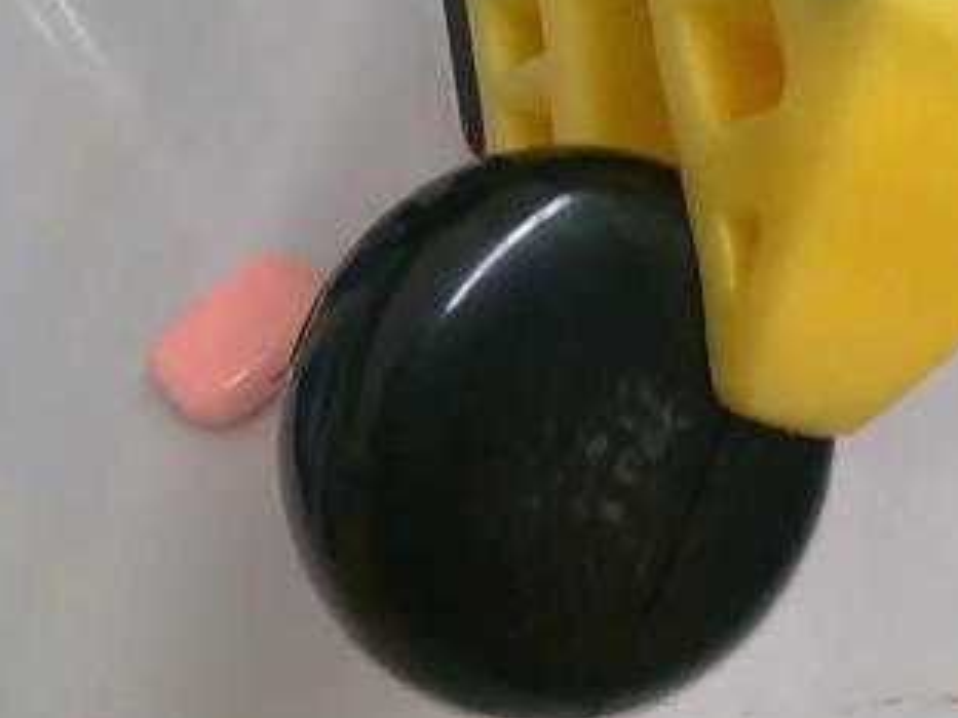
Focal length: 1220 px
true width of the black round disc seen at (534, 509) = 1.4 inches
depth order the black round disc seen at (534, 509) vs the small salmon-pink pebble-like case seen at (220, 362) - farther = the small salmon-pink pebble-like case
